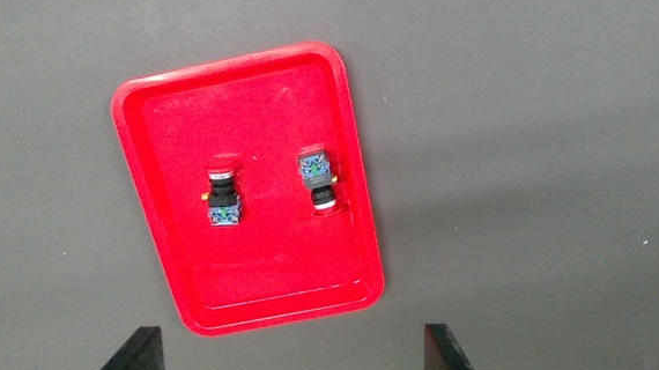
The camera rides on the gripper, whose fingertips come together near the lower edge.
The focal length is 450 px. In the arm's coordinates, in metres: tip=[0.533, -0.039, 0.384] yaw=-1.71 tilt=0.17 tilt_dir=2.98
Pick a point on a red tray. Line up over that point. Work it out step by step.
Red tray: pixel (290, 264)
Spot straight below the gripper: (315, 159)
Gap right in the picture ≈ -0.036 m
Gap up in the picture ≈ -0.143 m
Picture right, in the arm's axes = (cos(yaw), sin(yaw)) = (cos(-1.71), sin(-1.71)) = (-0.139, -0.990)
Picture up, in the arm's axes = (-sin(yaw), cos(yaw)) = (0.990, -0.139)
Move = gap right · picture right + gap up · picture up = -0.036 · (-0.139, -0.990) + (-0.143) · (0.990, -0.139) = (-0.137, 0.056) m
New position = tip + move = (0.533, -0.039) + (-0.137, 0.056) = (0.396, 0.017) m
Distance to move = √((-0.137)² + 0.056²) = 0.148 m
Already lined up (within 0.02 m)? 0.148 ≥ 0.02, so no
